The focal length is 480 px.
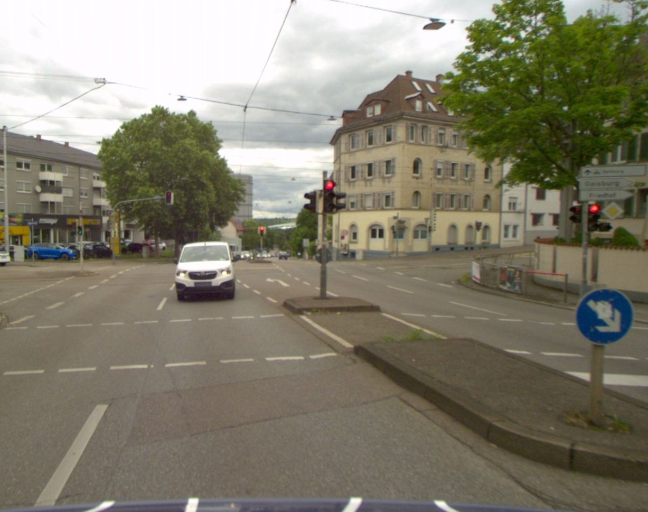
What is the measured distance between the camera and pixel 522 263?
43.6m

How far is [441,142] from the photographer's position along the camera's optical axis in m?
51.8

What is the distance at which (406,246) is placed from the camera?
49.3m

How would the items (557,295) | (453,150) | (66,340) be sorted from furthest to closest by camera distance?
(453,150) > (557,295) > (66,340)

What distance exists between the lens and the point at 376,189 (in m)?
50.5

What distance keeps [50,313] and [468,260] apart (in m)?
42.3

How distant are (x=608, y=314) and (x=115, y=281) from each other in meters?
19.0

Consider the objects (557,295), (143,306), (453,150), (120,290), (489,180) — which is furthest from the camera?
(489,180)

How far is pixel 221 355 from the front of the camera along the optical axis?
27.3ft

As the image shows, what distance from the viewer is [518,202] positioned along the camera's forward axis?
5968 cm

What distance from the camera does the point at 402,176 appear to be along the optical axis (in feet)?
158

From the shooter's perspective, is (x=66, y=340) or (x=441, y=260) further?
(x=441, y=260)

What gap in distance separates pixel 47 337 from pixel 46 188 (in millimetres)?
57104

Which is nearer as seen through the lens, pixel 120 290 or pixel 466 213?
pixel 120 290

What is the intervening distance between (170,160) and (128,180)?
198 inches

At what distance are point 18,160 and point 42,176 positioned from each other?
13.6 feet

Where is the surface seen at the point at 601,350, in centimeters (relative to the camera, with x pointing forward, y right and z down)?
(400, 183, 66)

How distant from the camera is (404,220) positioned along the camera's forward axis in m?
48.4

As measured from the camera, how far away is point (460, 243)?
53.7 meters

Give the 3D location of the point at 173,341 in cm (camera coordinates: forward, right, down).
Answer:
(857, -282, 159)

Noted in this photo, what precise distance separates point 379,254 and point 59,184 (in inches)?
1684

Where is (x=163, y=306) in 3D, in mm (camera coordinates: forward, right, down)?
(13592, -4769, 1506)

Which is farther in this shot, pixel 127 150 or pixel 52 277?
pixel 127 150
